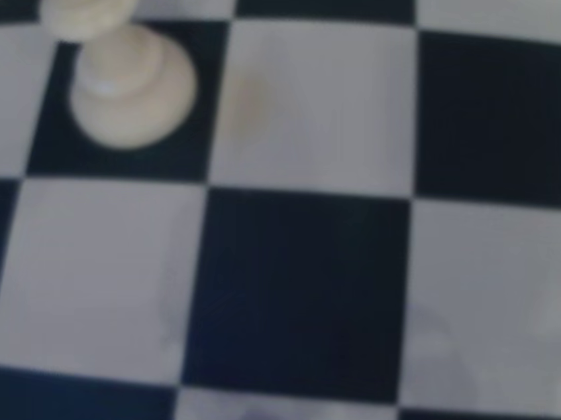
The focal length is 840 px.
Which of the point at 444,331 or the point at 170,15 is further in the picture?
the point at 170,15

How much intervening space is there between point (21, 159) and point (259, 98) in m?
0.048

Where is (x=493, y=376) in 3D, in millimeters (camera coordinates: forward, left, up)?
(132, -36, -27)

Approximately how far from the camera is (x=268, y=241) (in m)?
0.145

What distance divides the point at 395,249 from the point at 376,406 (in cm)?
2.8

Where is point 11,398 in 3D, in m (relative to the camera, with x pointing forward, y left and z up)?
(0.139, 0.048, -0.033)

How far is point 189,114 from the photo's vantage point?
0.156m

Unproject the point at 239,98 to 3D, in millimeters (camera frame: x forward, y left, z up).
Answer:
(157, 8, 21)

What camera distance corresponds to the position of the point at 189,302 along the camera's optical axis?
14.2 cm

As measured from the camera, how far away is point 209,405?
0.443ft

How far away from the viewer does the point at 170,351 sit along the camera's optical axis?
139 millimetres

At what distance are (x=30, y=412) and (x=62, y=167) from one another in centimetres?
4.7

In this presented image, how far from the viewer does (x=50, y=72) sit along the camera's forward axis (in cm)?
16.3

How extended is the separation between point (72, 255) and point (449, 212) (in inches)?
2.68

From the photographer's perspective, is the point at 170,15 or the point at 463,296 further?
the point at 170,15

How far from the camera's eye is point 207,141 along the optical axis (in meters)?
0.154

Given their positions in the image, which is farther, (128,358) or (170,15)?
(170,15)

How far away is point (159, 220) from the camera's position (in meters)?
0.149

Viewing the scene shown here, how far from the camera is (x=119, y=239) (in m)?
0.148

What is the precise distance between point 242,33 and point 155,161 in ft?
0.105
